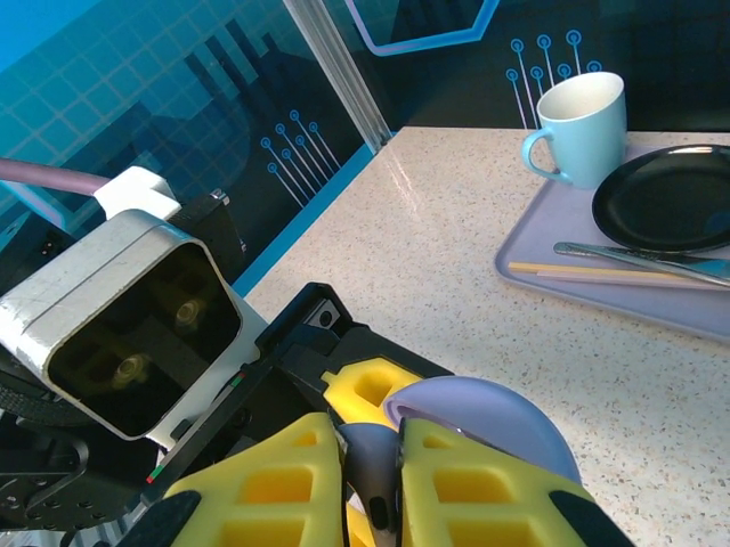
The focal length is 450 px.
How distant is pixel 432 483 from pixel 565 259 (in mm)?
446

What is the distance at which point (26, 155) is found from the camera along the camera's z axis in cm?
56.1

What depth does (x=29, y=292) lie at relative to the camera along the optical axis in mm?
91

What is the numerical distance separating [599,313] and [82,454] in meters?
0.406

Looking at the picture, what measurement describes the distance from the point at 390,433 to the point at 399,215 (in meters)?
0.588

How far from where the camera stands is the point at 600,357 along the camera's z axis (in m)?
0.384

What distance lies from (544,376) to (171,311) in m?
0.366

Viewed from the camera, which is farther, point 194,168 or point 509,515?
point 194,168

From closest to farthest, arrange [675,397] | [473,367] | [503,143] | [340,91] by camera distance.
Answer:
1. [675,397]
2. [473,367]
3. [503,143]
4. [340,91]

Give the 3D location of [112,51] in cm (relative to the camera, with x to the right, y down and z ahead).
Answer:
(-34.0, -30.3, 59.1)

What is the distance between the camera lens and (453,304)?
501 millimetres

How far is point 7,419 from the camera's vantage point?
7.50 inches

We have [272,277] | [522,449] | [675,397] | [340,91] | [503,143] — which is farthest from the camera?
[340,91]

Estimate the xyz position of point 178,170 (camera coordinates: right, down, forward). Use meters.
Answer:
(-0.288, -0.165, 0.681)

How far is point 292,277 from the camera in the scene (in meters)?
0.688

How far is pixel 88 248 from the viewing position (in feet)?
0.320

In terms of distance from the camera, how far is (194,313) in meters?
0.112

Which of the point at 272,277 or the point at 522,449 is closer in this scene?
the point at 522,449

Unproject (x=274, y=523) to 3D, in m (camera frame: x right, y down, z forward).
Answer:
(-0.012, 0.032, 0.058)

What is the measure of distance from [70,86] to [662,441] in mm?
747

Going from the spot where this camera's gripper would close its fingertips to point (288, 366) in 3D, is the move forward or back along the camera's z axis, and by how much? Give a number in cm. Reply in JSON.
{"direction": "forward", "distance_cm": 4.8}

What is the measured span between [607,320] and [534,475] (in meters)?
0.388

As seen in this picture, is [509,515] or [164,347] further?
[164,347]

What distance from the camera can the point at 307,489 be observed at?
0.071m

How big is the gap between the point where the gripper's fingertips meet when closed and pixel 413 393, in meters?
0.018

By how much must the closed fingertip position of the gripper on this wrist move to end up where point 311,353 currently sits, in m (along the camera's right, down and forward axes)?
(-0.019, -0.011, 0.048)

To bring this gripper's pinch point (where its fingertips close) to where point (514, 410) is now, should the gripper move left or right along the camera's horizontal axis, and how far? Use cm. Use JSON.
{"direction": "right", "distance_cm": 3.1}
